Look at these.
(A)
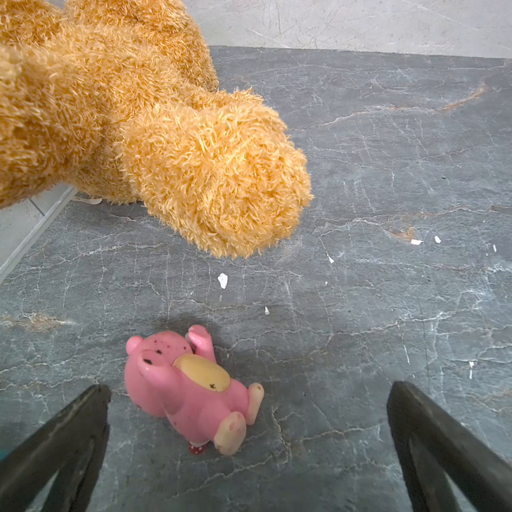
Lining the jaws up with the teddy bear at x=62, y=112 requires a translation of 8 centimeters left and 8 centimeters up.
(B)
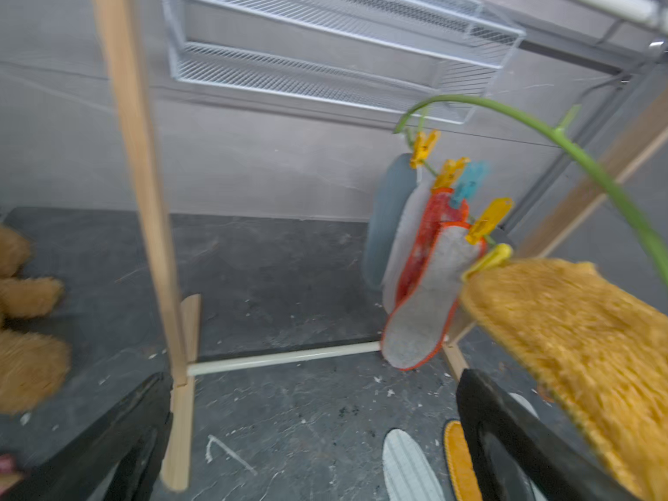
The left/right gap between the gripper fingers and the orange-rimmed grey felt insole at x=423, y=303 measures 14 centimeters right.
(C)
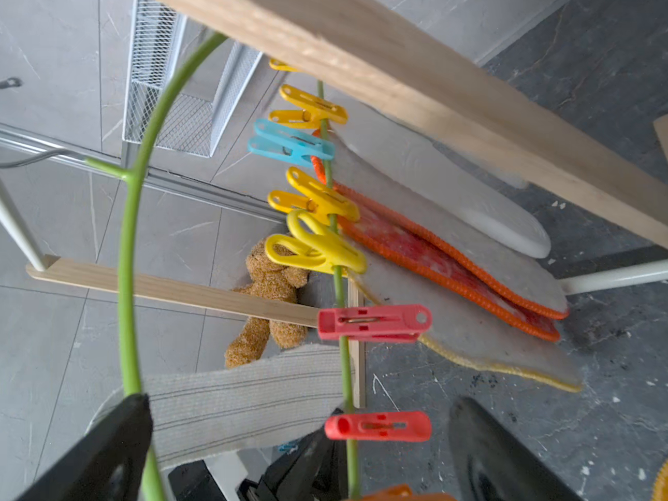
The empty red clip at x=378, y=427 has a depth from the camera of 16 centimeters.
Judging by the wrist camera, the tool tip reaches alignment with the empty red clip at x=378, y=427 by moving down.
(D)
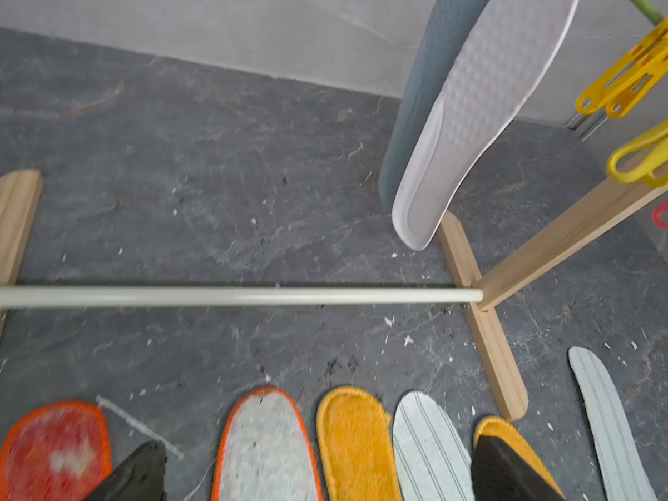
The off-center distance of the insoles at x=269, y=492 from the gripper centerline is 4 centimeters left.
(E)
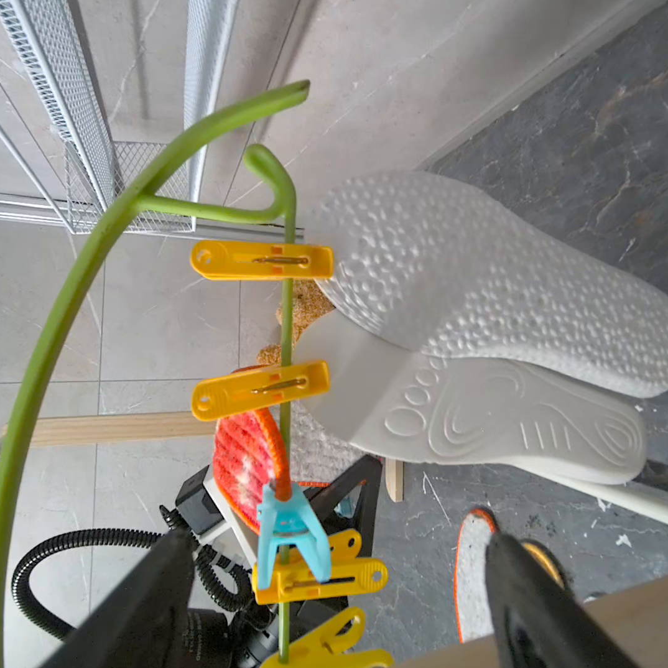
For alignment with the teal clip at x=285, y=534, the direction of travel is left.
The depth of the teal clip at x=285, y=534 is 17 centimeters.
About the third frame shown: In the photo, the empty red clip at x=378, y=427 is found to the right of the gripper.
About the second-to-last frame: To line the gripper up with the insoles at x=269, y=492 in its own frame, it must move 16 centimeters down.
